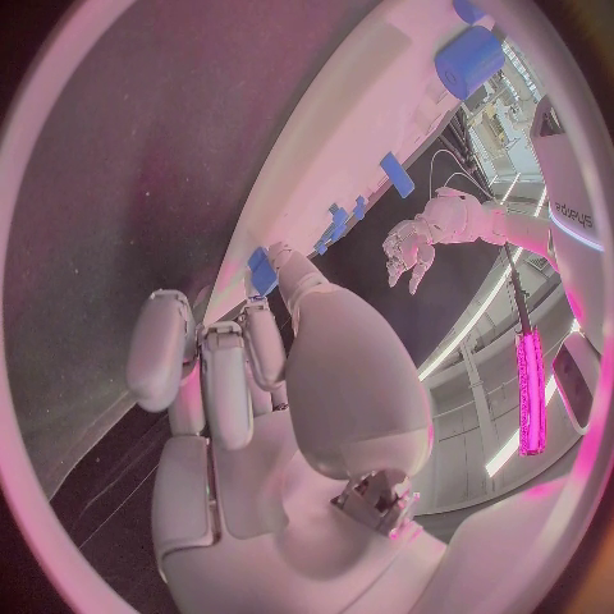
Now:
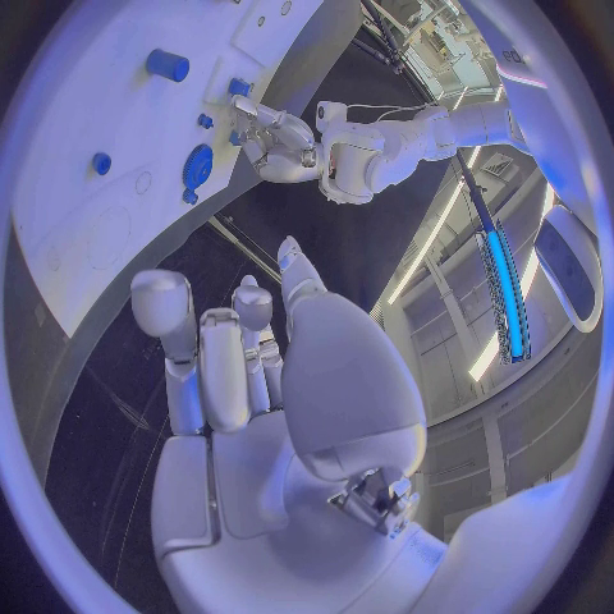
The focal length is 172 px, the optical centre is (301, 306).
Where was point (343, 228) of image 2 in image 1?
[395, 299]
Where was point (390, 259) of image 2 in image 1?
[431, 339]
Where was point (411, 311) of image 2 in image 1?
[437, 394]
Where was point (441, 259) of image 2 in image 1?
[476, 347]
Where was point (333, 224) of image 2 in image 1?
[386, 293]
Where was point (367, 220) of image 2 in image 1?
[417, 298]
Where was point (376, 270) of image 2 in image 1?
[416, 346]
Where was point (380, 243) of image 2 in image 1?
[425, 322]
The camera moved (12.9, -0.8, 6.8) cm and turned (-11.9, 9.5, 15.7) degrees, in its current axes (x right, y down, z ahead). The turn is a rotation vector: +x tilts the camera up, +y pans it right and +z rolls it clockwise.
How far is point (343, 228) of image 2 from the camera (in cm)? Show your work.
Match in image 1: (395, 299)
Lens distortion: too large to triangulate
Depth ~ 112.4 cm
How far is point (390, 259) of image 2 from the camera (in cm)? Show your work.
Match in image 1: (431, 339)
Lens distortion: too large to triangulate
Depth ~ 123.6 cm
